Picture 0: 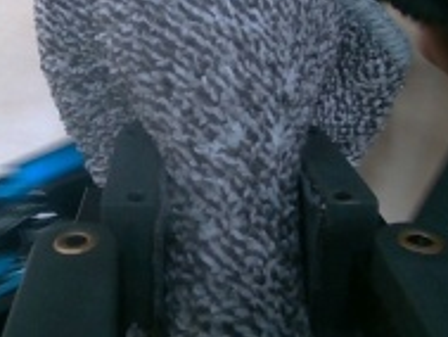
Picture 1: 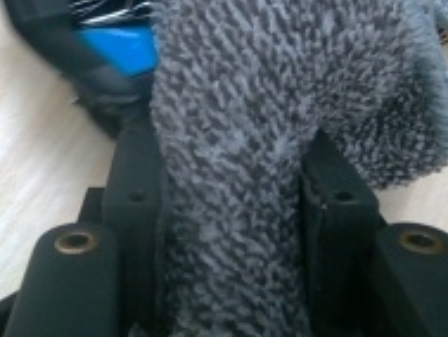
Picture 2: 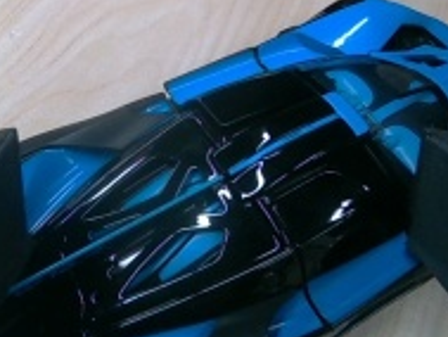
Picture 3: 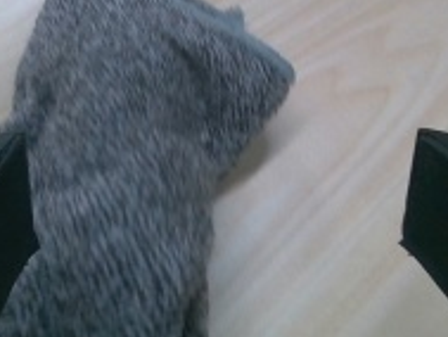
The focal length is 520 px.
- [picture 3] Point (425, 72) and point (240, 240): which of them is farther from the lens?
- Point (425, 72).
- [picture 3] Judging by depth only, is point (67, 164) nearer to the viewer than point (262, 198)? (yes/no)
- Yes.
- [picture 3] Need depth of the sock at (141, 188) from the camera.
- 5.5 inches.
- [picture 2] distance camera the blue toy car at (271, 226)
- 3.8 inches.
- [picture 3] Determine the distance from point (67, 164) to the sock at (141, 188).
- 0.9 inches.
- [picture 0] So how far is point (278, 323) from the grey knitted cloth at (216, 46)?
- 1.7 inches.
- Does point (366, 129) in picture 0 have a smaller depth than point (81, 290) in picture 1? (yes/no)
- No.
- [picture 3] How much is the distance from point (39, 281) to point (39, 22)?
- 3.8 inches.
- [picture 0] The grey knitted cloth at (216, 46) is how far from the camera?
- 3.1 inches.
